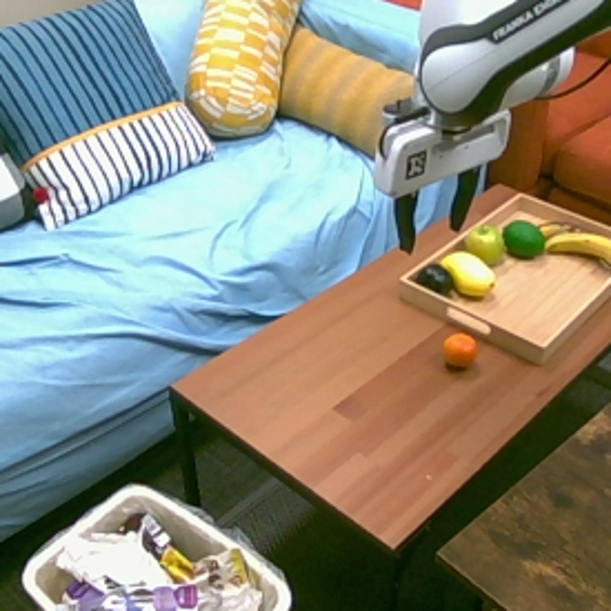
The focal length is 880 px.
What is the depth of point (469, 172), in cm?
110.7
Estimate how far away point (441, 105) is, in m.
0.872
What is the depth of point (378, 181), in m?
1.022
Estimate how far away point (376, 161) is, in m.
1.016
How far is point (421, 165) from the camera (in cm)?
102.8
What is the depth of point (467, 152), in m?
1.073
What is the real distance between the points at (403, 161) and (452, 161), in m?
0.086
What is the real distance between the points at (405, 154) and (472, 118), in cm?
14.5
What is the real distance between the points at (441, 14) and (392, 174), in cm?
18.1
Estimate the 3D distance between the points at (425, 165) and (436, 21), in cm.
16.8
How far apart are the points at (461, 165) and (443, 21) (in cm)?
19.6
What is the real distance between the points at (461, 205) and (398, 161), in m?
0.168
